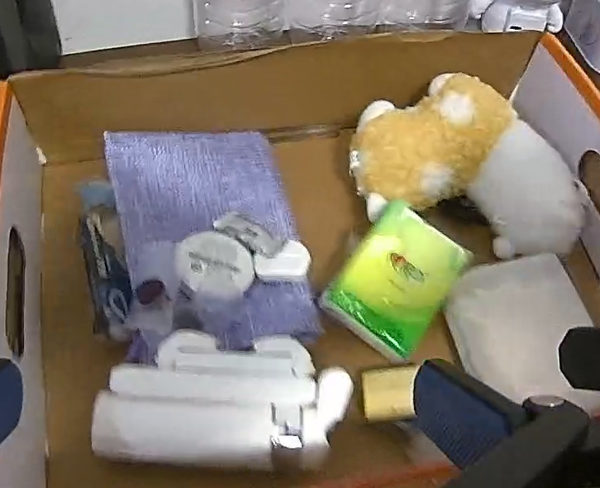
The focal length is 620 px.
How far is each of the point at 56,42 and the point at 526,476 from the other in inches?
17.17

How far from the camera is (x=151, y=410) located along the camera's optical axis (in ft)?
0.811

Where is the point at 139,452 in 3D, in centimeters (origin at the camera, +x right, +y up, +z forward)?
(-6.5, -8.8, 24.3)

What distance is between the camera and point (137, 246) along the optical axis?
301 mm

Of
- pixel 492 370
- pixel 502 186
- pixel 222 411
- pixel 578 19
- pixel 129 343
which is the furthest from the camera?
pixel 578 19

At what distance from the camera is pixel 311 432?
0.248m

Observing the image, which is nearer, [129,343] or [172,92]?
[129,343]

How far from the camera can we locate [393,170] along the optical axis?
12.53 inches

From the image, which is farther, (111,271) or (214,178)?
(214,178)

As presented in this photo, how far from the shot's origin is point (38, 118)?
324 millimetres

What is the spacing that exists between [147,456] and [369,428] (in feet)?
0.334

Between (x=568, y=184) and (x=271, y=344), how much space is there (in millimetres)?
183

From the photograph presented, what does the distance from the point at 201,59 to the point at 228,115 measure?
4.4 cm

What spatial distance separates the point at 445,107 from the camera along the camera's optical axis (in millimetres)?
329

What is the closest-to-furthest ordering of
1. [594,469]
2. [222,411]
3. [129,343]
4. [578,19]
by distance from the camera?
[594,469] → [222,411] → [129,343] → [578,19]

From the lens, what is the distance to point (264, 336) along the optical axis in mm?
289

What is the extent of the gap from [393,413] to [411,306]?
0.169 feet

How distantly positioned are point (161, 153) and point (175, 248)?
0.209 ft

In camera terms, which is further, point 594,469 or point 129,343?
point 129,343

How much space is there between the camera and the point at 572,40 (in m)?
0.482

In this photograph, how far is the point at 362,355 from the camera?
30.2 centimetres

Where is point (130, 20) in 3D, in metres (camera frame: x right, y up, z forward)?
(-0.124, 0.167, 0.427)

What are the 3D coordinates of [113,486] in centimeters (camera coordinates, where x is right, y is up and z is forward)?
(-8.1, -11.0, 25.4)
